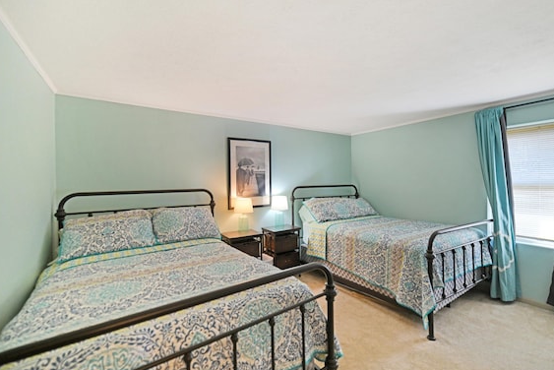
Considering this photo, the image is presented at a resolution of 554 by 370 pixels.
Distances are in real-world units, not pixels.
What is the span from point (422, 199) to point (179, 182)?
138 inches

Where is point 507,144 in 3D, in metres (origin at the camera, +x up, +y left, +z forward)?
(0.48, -2.71, 2.85)

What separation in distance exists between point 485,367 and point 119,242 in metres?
3.10

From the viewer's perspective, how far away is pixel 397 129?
13.4 ft

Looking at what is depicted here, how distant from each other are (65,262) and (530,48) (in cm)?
384

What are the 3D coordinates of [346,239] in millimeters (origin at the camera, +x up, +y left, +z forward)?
(-675, -877, 3124)

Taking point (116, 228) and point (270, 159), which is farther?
point (270, 159)

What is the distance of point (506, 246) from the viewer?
9.23 ft

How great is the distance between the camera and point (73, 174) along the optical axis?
2648 mm

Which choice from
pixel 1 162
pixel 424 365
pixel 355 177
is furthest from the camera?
pixel 355 177

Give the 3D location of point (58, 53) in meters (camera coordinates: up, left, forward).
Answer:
(0.94, 1.56, 1.83)

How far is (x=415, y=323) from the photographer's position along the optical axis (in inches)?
96.0

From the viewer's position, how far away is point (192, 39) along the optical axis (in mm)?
1609

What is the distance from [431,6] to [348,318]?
104 inches

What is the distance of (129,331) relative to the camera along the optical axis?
3.64 feet

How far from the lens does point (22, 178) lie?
5.56ft

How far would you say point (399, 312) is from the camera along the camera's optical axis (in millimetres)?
2653

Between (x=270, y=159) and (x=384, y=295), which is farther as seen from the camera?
(x=270, y=159)

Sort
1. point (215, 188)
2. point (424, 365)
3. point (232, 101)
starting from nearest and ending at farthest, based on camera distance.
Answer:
point (424, 365), point (232, 101), point (215, 188)

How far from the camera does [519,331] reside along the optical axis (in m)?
2.26

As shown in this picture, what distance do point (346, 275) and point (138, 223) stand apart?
241cm

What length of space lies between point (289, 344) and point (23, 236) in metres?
1.85

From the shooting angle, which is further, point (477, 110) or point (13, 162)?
point (477, 110)
